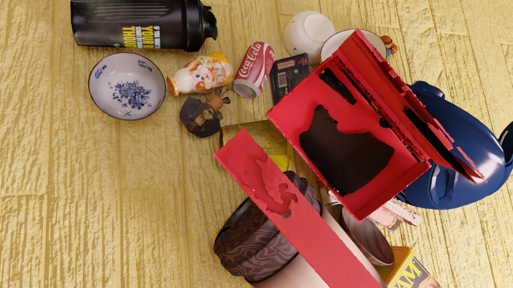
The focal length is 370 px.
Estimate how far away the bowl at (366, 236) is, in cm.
63.0
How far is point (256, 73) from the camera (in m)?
0.634
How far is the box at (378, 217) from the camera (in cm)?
62.9
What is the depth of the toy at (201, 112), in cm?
60.8
